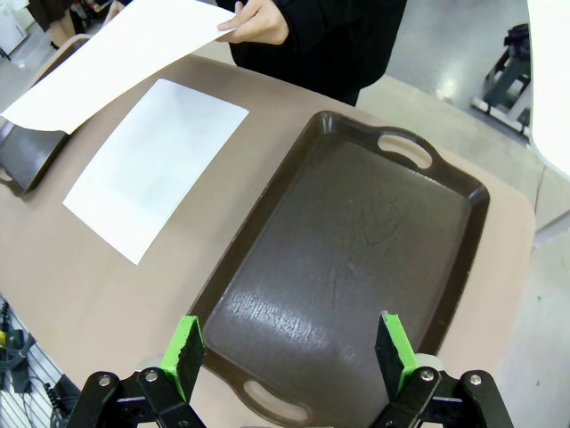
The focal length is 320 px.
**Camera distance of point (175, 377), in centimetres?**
About 9.4 centimetres from the camera.

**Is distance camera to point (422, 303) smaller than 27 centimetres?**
no

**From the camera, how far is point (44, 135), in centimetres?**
Looks like 52.6 centimetres.

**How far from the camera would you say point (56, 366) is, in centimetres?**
Somewhere near 50.6 centimetres.

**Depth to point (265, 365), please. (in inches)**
Maybe 14.4 inches.

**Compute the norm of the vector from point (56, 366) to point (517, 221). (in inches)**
About 35.7 inches.

